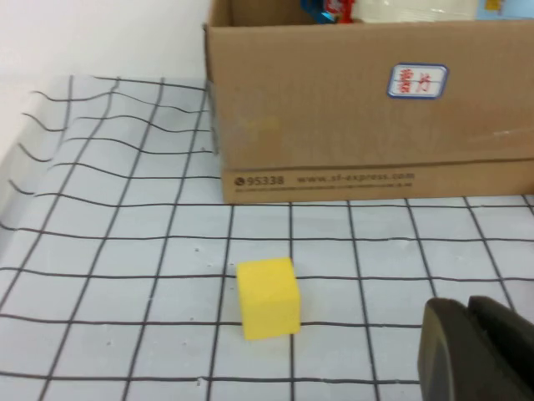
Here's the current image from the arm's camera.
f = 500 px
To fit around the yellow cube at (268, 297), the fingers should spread 3.7 cm.
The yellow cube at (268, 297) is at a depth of 31.0 cm.
